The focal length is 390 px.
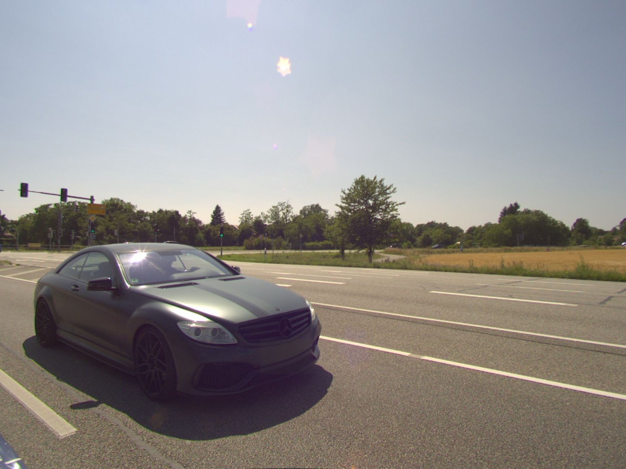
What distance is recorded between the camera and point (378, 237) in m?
32.5

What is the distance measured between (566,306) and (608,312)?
2.15 ft

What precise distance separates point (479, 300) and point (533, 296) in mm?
1690

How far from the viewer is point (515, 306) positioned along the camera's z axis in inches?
313

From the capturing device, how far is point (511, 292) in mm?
10190

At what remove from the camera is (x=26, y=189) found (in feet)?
123

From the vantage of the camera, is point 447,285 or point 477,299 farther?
point 447,285

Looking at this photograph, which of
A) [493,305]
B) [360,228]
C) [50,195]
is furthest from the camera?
[50,195]

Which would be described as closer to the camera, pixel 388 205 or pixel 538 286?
pixel 538 286

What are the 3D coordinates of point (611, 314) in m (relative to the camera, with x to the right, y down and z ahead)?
(5.16, 1.35, 7.07)

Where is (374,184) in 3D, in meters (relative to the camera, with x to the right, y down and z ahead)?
(5.34, -4.28, 34.44)

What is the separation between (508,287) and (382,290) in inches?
155

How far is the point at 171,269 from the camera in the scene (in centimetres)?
579

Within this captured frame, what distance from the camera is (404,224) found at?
108 ft

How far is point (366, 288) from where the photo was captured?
11.0 metres

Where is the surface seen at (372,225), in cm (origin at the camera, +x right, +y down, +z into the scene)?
(474, -70, 3156)

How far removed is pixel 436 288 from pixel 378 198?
2222 centimetres

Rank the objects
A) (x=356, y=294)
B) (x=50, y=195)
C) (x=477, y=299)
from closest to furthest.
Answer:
(x=477, y=299) → (x=356, y=294) → (x=50, y=195)

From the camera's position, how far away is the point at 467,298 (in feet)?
29.8

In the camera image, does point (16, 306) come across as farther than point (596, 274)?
No

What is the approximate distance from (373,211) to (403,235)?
3.31 metres

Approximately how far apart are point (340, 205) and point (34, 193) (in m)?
31.2

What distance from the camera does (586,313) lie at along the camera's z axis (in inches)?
285
